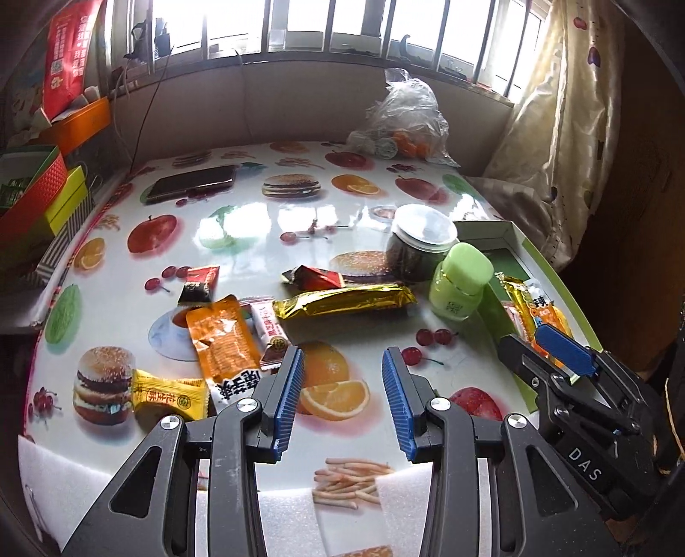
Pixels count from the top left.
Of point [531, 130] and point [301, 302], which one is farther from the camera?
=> Point [531, 130].
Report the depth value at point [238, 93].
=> Approximately 44.0 centimetres.
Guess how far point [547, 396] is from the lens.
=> Approximately 8.9 centimetres.
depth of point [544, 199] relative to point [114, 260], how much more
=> Approximately 29.4 centimetres.
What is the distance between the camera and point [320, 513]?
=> Approximately 13.6 centimetres.
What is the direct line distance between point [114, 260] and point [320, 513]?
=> Approximately 37.0 centimetres.
